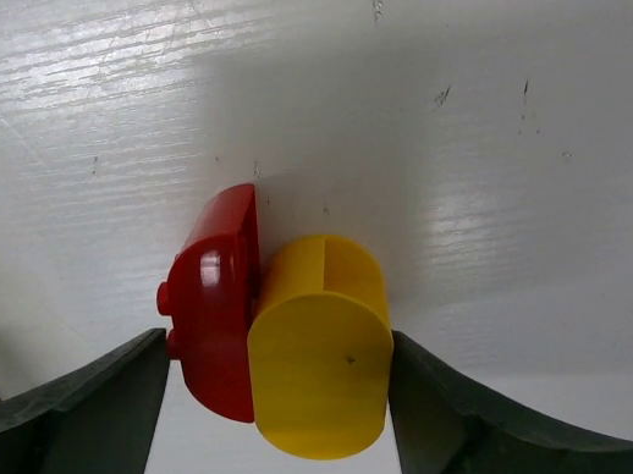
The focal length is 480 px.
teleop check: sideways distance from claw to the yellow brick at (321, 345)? right: 0.5 inches
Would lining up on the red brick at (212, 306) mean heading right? no
